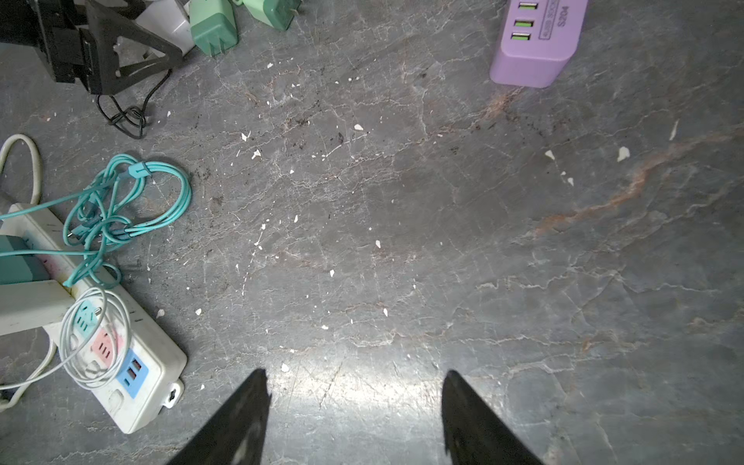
**Would a small move of the gripper to the camera's left take it farther from the plug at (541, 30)?
[A] yes
[B] no**
[A]

**Which side of the plug, left or right, should a spoon go if it must sit between the plug and the white power strip in the picture?
[A] left
[B] right**
[A]

**Does a leftward nudge carry the white power strip away from the centre or toward the centre of the image?
[A] toward the centre
[B] away from the centre**
[B]

